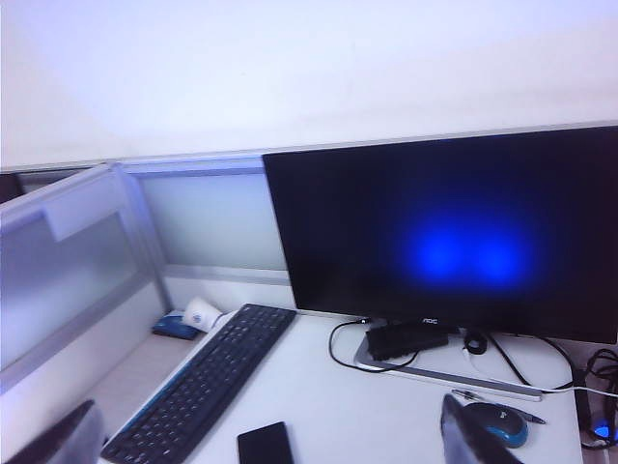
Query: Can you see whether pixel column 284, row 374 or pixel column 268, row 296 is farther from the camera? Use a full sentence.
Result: Checking pixel column 284, row 374 against pixel column 268, row 296, the farther from the camera turns out to be pixel column 268, row 296.
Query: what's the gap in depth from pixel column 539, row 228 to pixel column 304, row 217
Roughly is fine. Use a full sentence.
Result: Along the viewing axis, pixel column 304, row 217 lies beyond pixel column 539, row 228 by 161 millimetres.
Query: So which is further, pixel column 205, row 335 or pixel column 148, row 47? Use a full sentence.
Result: When pixel column 205, row 335 and pixel column 148, row 47 are compared by camera distance, the farther is pixel column 205, row 335.
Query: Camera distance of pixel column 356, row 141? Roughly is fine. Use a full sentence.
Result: The z-distance from the camera to pixel column 356, row 141 is 821 millimetres.
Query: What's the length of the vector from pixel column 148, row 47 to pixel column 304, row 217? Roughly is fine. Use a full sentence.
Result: Measured point to point, pixel column 148, row 47 and pixel column 304, row 217 are 502 millimetres apart.
